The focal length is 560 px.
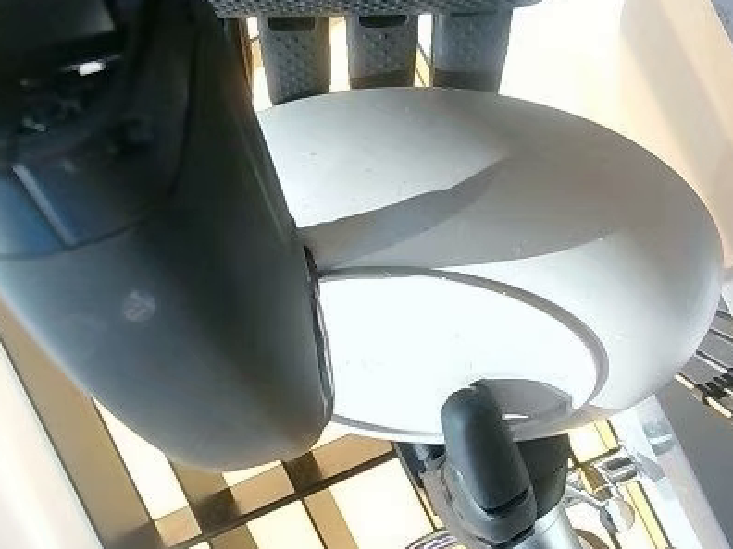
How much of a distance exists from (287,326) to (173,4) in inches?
1.78

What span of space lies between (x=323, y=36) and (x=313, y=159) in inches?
1.10

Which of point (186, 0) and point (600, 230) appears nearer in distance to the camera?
point (186, 0)

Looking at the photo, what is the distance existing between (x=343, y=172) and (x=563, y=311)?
2.36 inches

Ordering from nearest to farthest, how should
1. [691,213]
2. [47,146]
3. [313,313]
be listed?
[47,146] < [313,313] < [691,213]

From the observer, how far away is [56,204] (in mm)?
48

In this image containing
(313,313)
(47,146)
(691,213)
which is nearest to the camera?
(47,146)

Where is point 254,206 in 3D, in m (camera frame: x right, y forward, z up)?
(-0.013, 0.065, 0.008)

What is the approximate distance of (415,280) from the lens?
126 millimetres

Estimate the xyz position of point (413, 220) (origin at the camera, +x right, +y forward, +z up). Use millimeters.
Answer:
(10, 122, 12)

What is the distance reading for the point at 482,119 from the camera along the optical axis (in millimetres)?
123

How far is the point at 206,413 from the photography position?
0.078 m

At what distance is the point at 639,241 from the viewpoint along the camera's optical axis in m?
0.127

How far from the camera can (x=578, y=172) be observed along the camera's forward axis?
0.405ft

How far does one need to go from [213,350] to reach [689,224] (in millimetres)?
114

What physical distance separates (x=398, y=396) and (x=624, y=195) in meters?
0.089

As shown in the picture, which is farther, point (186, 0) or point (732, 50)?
point (732, 50)

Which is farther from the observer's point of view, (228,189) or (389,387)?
(389,387)

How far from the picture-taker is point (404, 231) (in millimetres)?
122

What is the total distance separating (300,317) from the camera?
85 mm

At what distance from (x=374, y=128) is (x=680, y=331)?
8.8cm

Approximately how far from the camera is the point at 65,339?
0.200 ft

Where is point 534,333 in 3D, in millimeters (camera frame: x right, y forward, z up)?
(41, 141, -14)
